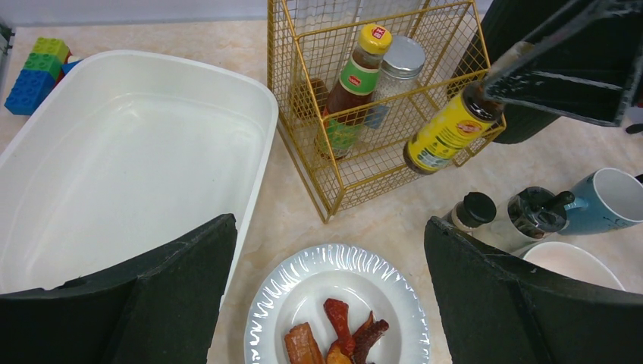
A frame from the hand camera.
Relative to the shiny silver lid, is a rightward gripper move in the camera view a move toward or away from it?
[A] toward [B] away from
A
Seen from the wrist camera, should the robot steer its gripper left or right to approach the shiny silver lid?
[A] left [B] right
B
